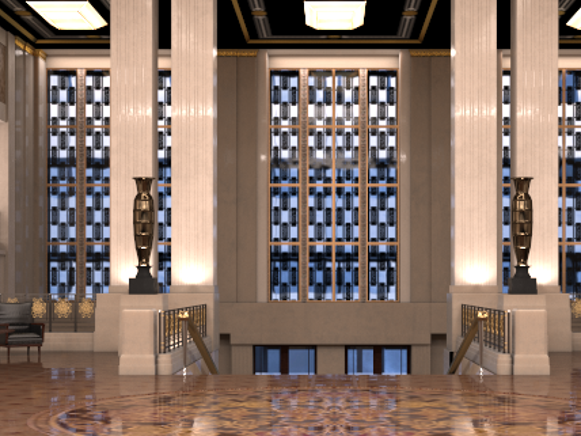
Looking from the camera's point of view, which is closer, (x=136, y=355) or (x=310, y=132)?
(x=136, y=355)

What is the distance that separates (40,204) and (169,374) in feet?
43.3

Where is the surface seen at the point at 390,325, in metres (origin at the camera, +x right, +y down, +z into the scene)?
(2.21, 2.38, 26.28)

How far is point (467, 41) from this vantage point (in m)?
20.2

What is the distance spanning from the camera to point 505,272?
1073 inches

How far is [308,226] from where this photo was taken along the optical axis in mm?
27449

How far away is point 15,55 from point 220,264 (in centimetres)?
626

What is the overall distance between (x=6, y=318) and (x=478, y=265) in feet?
25.4

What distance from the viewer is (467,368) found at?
1757 centimetres

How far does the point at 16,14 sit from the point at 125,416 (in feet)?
51.8

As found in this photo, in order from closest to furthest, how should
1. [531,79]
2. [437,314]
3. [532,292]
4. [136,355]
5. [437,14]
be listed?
[136,355], [532,292], [531,79], [437,14], [437,314]

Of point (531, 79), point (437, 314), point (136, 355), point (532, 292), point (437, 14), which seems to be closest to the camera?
point (136, 355)

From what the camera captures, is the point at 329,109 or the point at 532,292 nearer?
the point at 532,292

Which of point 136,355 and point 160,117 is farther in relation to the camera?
point 160,117

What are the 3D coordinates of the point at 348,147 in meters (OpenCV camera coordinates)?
(1.33, -1.61, 27.52)

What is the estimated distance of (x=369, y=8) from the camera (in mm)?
23723

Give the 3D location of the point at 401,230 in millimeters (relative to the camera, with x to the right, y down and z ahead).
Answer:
(2488, 282, 26805)

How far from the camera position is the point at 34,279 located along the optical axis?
88.4 feet

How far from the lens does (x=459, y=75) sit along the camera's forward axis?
66.0ft

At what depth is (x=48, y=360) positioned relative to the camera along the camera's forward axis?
57.5 ft

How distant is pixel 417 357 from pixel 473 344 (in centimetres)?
904

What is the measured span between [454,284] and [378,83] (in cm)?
862

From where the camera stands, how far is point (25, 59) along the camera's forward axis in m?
26.5
